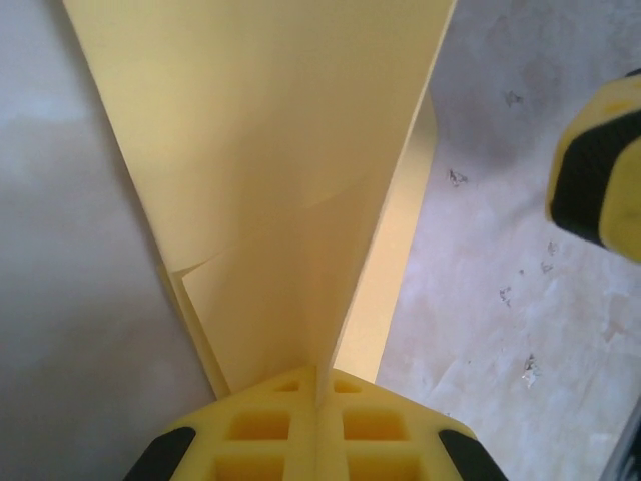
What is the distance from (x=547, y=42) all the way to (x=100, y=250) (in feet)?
0.659

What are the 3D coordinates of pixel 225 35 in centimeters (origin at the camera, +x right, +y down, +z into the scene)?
(-1.9, -4.4, 8.3)

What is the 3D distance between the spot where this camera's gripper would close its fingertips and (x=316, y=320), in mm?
16

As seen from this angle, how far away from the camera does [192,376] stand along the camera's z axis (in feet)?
0.261

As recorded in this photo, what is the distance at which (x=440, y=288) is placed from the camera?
12.9 cm

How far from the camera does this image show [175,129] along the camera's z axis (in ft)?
0.253

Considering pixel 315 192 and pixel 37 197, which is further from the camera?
pixel 315 192

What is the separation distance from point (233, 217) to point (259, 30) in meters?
0.042

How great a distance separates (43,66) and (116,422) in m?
0.063

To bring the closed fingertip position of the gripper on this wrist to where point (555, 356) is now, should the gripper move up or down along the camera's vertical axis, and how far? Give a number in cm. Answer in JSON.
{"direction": "down", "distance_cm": 1.9}

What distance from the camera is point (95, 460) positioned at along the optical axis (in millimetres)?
69

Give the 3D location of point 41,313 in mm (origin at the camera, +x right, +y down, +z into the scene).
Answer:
(-45, 11, 64)

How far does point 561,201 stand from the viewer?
0.063m

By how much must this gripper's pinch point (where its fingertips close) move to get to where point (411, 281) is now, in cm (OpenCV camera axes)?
(2.9, -2.3, 2.7)

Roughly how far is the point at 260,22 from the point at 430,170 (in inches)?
2.64

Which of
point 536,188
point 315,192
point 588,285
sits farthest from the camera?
point 588,285

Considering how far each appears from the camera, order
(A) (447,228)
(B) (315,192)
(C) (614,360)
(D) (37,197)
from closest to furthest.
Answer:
1. (D) (37,197)
2. (B) (315,192)
3. (A) (447,228)
4. (C) (614,360)

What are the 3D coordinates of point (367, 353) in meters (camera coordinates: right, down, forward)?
(0.015, 0.030, 0.110)

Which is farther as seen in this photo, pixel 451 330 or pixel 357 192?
pixel 451 330

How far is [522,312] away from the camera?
0.163 metres

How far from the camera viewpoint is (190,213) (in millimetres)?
79

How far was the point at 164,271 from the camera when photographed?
0.076 m

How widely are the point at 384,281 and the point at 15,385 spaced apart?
86 millimetres

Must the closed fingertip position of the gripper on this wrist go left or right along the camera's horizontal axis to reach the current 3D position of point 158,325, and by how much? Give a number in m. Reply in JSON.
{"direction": "left", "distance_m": 0.031}

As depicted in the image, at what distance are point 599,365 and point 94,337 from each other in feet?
0.837

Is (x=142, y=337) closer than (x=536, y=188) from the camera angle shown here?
Yes

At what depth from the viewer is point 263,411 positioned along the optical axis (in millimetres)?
71
